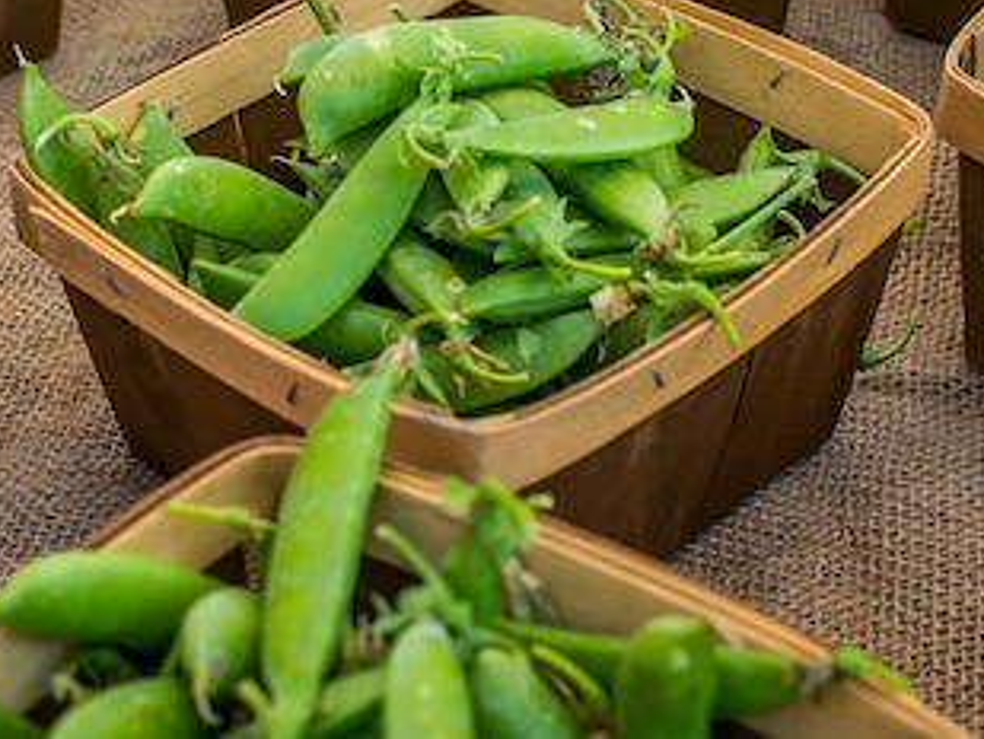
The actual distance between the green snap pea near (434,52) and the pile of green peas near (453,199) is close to 4 cm.
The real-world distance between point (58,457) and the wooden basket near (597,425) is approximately 16 cm.
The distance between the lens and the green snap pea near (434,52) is 67 cm.
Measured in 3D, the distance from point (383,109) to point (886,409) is 15 cm.
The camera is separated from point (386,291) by 67 cm.
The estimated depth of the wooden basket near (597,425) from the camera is 62 cm.
